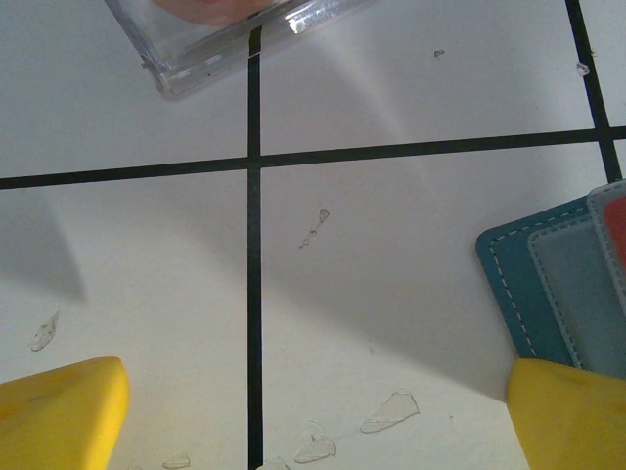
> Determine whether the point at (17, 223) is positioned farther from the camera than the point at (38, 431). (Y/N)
Y
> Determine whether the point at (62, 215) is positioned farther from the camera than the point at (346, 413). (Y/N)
Y
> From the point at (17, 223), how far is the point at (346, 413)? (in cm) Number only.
11.5
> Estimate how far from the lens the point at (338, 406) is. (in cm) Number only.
9.8
